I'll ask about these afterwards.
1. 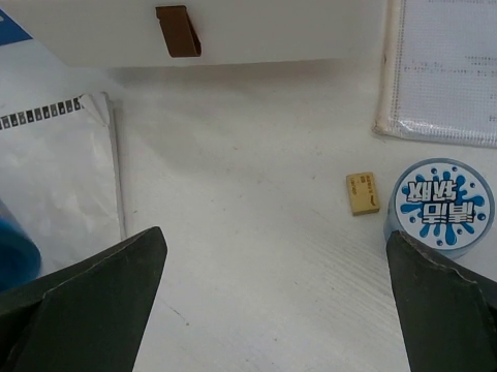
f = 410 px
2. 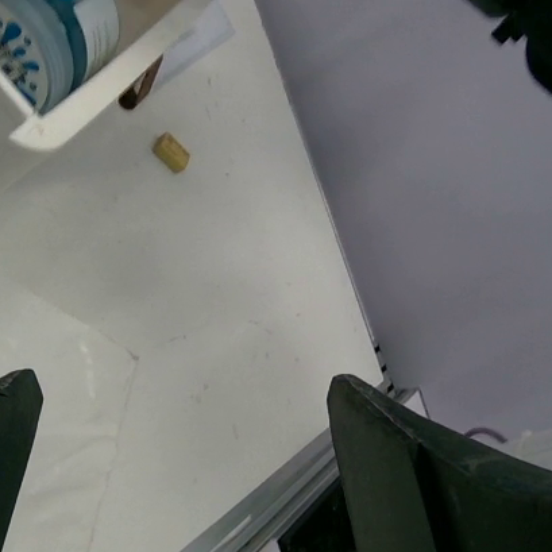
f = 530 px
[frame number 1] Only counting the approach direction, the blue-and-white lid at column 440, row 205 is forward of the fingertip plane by 76 millimetres.
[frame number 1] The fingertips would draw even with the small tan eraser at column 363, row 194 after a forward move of 125 millimetres.
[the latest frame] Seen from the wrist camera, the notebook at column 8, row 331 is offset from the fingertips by 116 millimetres to the left.
